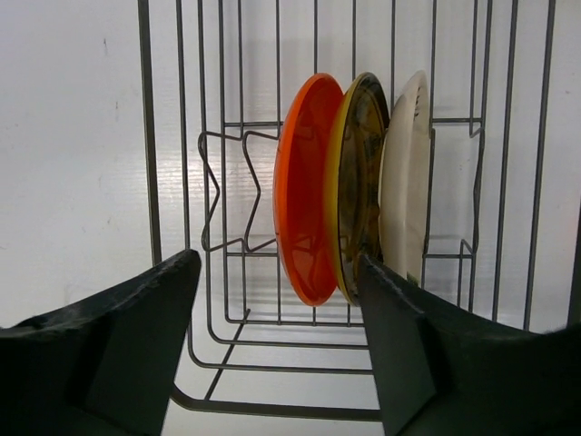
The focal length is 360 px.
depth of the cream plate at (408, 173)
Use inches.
7.0
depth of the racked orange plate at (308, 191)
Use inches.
7.2
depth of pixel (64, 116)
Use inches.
12.7
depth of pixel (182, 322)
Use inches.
4.9
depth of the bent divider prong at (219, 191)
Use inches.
12.6
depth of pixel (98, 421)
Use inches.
3.0
